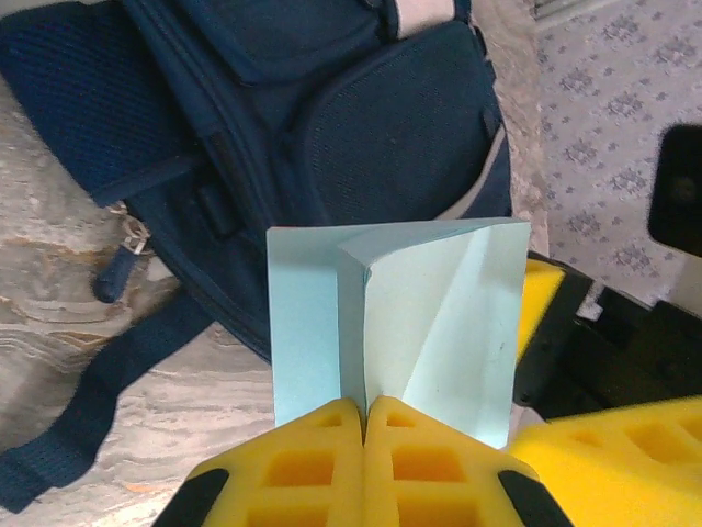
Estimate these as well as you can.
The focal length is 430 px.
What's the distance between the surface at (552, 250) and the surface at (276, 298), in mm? Roughly 711 millimeters.
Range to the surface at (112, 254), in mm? Roughly 209 millimeters.
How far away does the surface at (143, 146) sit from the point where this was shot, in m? Roughly 0.184 meters.
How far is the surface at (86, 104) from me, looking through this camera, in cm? Roughly 16.8 centimeters.
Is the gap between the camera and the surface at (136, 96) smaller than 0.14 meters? No.
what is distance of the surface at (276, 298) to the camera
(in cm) Roughly 11.6 centimeters.
